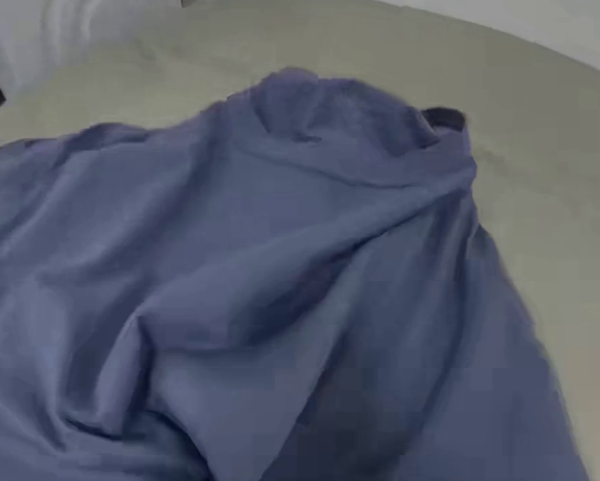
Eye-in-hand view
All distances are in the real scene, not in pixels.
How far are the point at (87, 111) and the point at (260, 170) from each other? The distance from the point at (87, 111) to the point at (260, 170) is 22.5 centimeters.
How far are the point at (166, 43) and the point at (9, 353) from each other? The distance from the point at (166, 43) to the point at (9, 353) is 49.4 centimeters.
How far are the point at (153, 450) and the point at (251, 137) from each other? The distance from the point at (153, 450) to the point at (251, 137) is 17.6 centimeters.
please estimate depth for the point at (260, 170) The camera is separated from the point at (260, 170) by 20.9 centimeters.
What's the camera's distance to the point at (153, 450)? The point at (153, 450) lies at roughly 11.0 centimeters from the camera.
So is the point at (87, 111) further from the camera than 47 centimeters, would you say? No.
